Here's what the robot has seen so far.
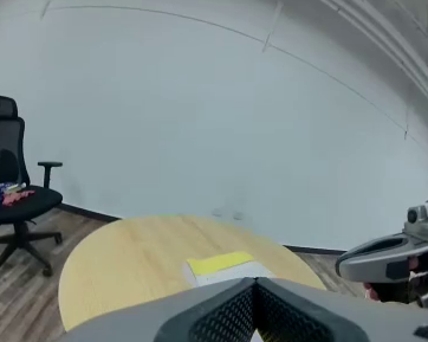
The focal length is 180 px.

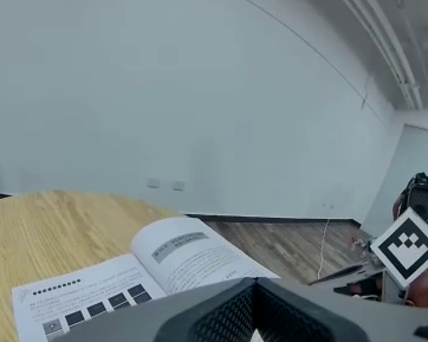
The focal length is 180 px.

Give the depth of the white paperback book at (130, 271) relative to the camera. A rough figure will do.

Roughly 0.2 m.

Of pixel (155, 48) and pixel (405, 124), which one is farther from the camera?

Pixel (405, 124).

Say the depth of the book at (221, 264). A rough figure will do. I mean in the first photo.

Roughly 0.4 m.

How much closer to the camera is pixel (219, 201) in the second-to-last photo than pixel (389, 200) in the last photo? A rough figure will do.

0.6 m.

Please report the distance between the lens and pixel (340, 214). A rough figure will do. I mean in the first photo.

Roughly 1.9 m.

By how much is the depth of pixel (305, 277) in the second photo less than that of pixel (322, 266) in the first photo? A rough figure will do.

0.4 m.

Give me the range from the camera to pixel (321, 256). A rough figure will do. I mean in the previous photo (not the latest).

Roughly 1.9 m.

